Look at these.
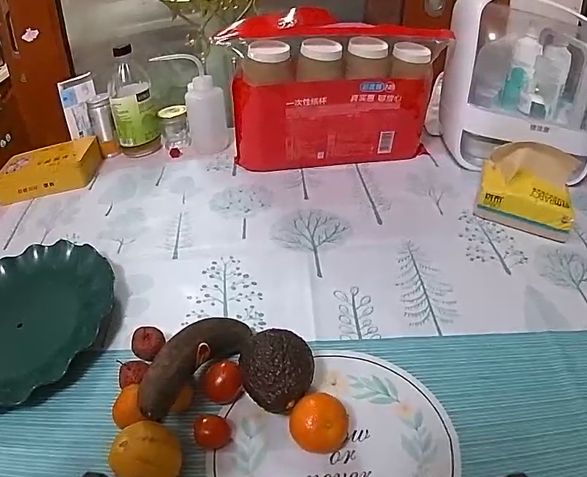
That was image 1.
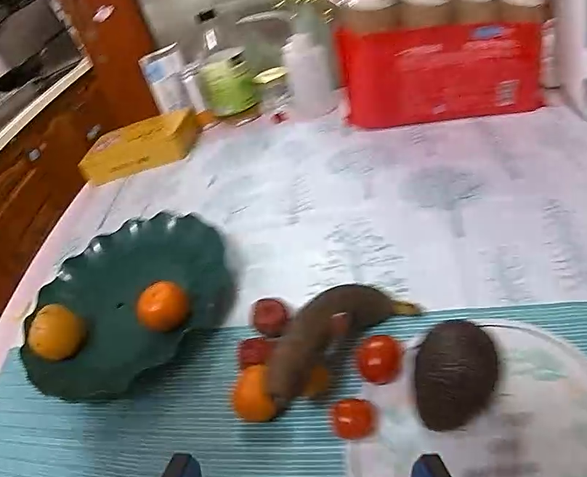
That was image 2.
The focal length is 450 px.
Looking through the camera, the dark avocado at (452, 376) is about 24.2 centimetres away.
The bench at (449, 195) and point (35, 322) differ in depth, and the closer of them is point (35, 322).
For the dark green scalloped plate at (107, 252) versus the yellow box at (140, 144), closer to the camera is the dark green scalloped plate.
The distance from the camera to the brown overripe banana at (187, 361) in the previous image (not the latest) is 32.4 centimetres.
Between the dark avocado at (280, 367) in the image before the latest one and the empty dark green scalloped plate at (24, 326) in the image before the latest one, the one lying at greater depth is the empty dark green scalloped plate.
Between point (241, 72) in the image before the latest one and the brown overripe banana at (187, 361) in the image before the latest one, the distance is 39.0 centimetres.
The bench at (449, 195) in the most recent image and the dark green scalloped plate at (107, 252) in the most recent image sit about 38.4 centimetres from each other.
